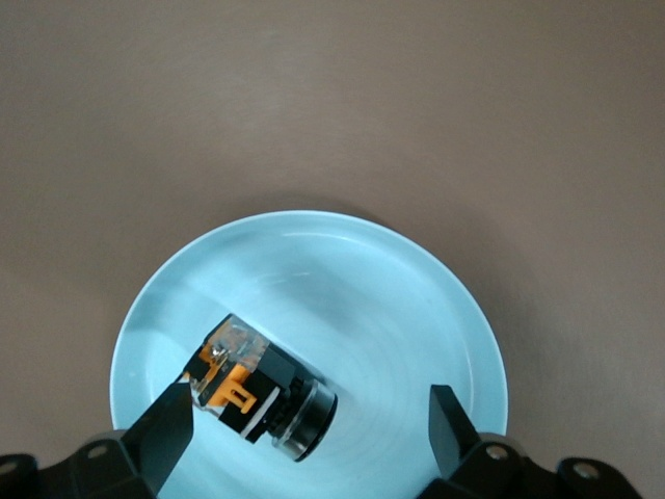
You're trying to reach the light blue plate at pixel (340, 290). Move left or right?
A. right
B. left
A
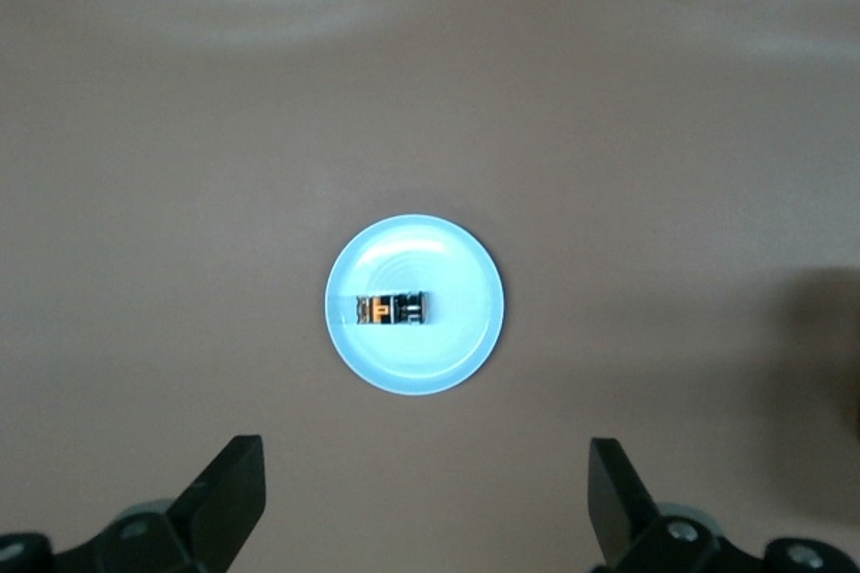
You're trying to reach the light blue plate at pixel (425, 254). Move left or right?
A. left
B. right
A
